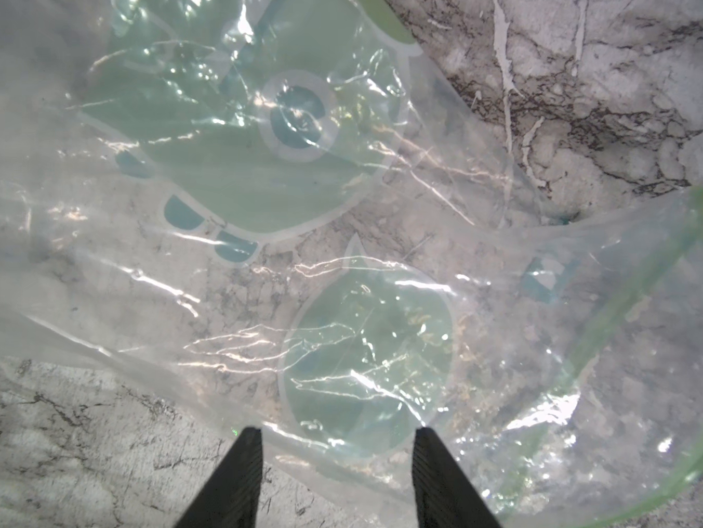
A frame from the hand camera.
**Question:** To point the jaws dead-on at the empty zip-top bag at x=255, y=171, how much should they move horizontally and vertically in the gripper's own frame? No need to be exact.
**Answer:** 4 centimeters to the left, then 4 centimeters up.

**Question:** Distance from the jaw tips to the empty zip-top bag at x=255, y=171 along the approach axis? No need to be exact.
**Answer:** 12 centimeters.

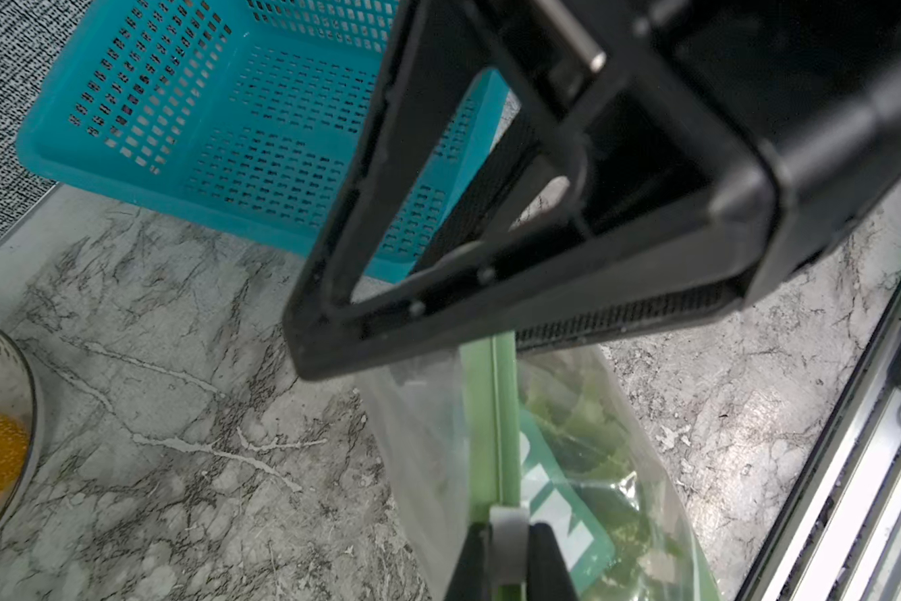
**Question:** To point the jaws dead-on at the pale green zip strip at x=495, y=422, how much should they move horizontally and vertically in the gripper's own frame? No need to be exact.
**Answer:** 0 centimeters to the left, then 2 centimeters up.

**Question:** Distance from the jaw tips to the pale green zip strip at x=495, y=422 along the approach axis? No need to be exact.
**Answer:** 1 centimeter.

